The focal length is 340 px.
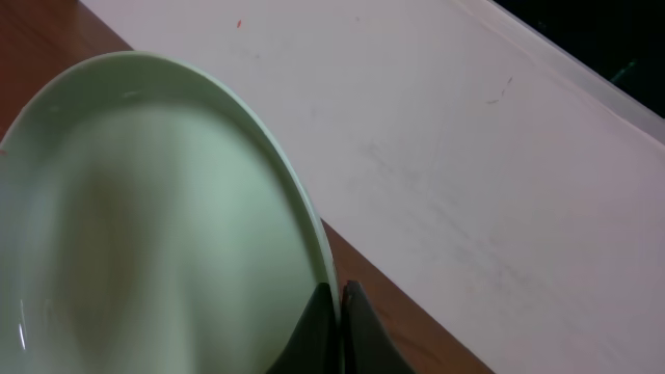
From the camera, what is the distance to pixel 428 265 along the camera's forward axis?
0.489 m

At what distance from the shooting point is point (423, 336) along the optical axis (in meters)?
0.478

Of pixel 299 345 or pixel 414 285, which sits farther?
pixel 414 285

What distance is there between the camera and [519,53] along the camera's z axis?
1.210 ft

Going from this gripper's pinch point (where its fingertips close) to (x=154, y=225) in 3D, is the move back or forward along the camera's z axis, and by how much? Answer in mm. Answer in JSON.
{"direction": "forward", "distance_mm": 41}

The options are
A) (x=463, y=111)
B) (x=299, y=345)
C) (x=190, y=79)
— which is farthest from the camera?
(x=463, y=111)

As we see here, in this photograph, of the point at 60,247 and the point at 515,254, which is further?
the point at 515,254

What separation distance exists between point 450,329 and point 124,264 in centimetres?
49.1

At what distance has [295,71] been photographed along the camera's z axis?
483 millimetres

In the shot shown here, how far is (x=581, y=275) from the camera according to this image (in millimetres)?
407

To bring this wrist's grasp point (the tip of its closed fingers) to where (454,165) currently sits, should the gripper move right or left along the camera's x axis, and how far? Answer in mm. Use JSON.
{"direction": "right", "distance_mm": 160}

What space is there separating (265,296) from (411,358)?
0.395 meters

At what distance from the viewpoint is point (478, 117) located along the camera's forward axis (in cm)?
40.2

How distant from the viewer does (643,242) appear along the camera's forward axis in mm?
371

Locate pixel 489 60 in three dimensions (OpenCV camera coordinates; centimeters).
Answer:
(18.3, -14.2, 38.2)

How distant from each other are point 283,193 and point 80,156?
99mm

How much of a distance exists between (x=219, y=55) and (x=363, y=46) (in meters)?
0.238

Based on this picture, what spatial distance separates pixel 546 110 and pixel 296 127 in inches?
12.70

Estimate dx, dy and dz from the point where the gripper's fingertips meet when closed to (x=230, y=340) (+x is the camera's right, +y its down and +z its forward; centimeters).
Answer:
(-3.5, 2.0, 2.4)

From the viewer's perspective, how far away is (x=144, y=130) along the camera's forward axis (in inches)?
5.31

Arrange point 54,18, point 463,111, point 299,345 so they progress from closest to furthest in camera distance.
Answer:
point 299,345 < point 463,111 < point 54,18

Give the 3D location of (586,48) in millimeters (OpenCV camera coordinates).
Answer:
(317, -170, 412)

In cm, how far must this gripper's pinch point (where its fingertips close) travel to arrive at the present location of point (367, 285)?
41.7

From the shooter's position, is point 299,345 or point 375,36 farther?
point 375,36

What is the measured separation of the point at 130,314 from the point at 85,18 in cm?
69.2

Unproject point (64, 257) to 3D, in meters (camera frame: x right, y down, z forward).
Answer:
(-0.118, 0.032, 0.149)

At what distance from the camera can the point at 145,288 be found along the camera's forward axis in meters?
0.137
